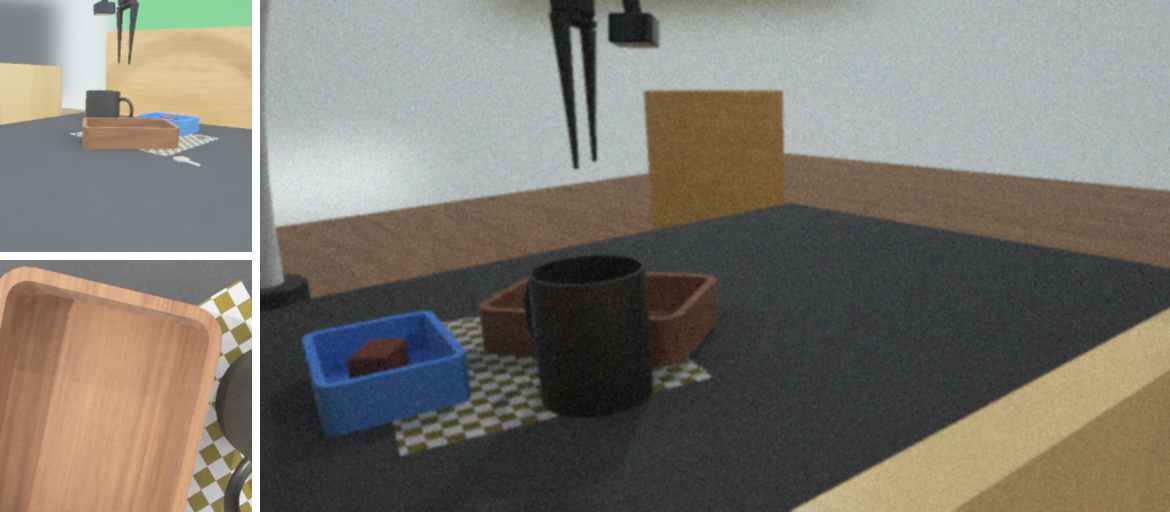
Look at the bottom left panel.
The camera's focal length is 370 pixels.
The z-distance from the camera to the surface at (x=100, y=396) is 25.9 cm.
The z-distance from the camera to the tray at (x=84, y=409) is 26.0 cm.
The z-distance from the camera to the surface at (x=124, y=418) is 26.0 cm.
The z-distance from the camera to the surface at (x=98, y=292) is 21.6 cm.
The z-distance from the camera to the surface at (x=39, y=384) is 25.9 cm.
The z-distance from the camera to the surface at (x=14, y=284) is 21.7 cm.
